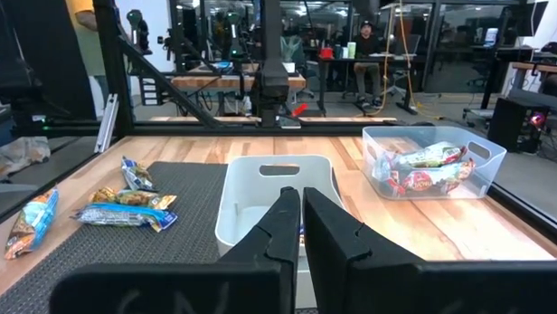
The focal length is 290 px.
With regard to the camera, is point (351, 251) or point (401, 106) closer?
point (351, 251)

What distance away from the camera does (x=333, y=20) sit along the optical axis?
11.712ft

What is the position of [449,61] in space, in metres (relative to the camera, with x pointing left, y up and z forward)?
(-2.205, 1.222, 3.756)

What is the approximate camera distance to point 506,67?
359.6 centimetres

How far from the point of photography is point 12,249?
335mm

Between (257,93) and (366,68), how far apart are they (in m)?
3.41

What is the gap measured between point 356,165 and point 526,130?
3.11 meters

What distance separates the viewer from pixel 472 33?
11.904 ft

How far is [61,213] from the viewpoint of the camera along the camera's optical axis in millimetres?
422

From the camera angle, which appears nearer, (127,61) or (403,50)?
(127,61)

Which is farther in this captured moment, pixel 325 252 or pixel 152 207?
pixel 152 207

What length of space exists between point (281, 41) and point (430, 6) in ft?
12.22

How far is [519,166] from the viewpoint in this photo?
260.5 centimetres

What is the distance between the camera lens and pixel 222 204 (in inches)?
12.30

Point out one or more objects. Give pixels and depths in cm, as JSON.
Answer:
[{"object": "table", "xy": [353, 229], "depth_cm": 7.3}]

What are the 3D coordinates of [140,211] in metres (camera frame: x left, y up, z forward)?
(0.180, -0.071, 0.385)

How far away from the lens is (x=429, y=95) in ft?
13.73

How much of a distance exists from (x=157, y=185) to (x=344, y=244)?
19.37 inches
